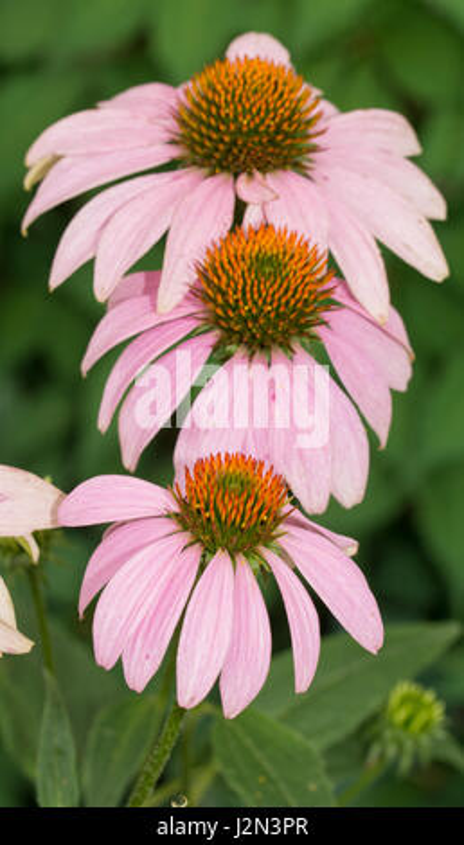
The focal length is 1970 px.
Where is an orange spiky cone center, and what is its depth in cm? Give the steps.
Position in the image: (247, 117)
Edge pixels: (177, 119), (319, 117)
Size in pixels = sqrt((319 - 177)^2 + (119 - 117)^2) = 142 px
True size: about 3.5 cm
Distance = focal length * true size / size in pixels = 1970 * 3.5 / 142 = 48.6 cm
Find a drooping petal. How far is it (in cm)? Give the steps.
Position in the image: (245, 644)
Edge pixels: (232, 718), (243, 558)
Size in pixels = sqrt((243 - 232)^2 + (718 - 558)^2) = 160 px
True size: about 3.2 cm
Distance = focal length * true size / size in pixels = 1970 * 3.2 / 160 = 39.4 cm
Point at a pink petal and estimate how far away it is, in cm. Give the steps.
Position in the image: (304, 435)
Edge pixels: (297, 353), (310, 511)
Size in pixels = sqrt((310 - 297)^2 + (511 - 353)^2) = 159 px
True size: about 3.5 cm
Distance = focal length * true size / size in pixels = 1970 * 3.5 / 159 = 43.4 cm
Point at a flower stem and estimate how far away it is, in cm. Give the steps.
Position in the image: (42, 617)
Edge pixels: (31, 567), (51, 673)
Size in pixels = sqrt((51 - 31)^2 + (673 - 567)^2) = 108 px
True size: about 2.5 cm
Distance = focal length * true size / size in pixels = 1970 * 2.5 / 108 = 45.6 cm
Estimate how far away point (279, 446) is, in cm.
42.7
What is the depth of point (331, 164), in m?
0.484
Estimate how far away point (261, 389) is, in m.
0.435
